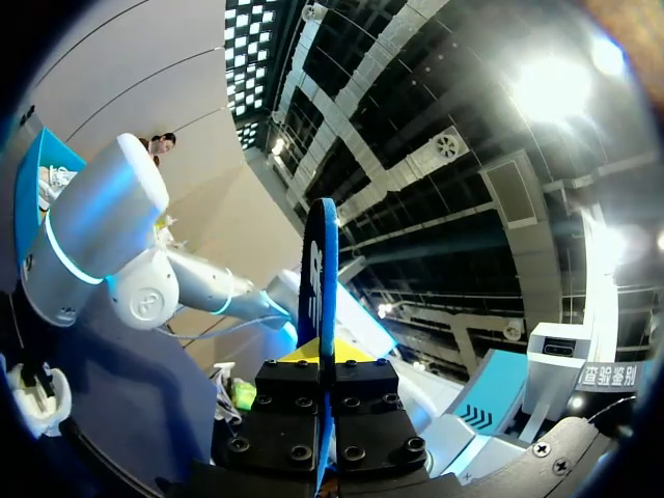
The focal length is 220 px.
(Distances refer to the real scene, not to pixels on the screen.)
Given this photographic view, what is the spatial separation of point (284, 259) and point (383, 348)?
50.27 inches

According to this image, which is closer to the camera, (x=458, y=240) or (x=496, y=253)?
(x=496, y=253)

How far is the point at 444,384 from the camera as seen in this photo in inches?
92.01

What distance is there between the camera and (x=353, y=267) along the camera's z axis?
8442mm

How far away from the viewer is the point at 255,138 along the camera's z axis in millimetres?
8080

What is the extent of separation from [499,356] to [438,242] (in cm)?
462.8

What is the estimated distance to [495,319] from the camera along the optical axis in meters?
5.07

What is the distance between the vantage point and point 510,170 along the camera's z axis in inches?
129.35

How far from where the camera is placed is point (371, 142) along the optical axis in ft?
18.11

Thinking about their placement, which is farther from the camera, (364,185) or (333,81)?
(364,185)

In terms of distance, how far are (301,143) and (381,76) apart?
164.95 inches

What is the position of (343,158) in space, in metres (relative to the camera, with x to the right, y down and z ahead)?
(0.444, -3.100, 6.611)

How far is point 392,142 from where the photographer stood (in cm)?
505.3

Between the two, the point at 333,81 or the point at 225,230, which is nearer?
the point at 225,230

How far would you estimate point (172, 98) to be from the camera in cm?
126.1

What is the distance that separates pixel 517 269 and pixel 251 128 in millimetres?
10278

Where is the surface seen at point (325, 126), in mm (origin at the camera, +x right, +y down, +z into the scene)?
(-156, -4070, 6131)

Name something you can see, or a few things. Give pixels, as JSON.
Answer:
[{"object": "insole", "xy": [319, 269]}]
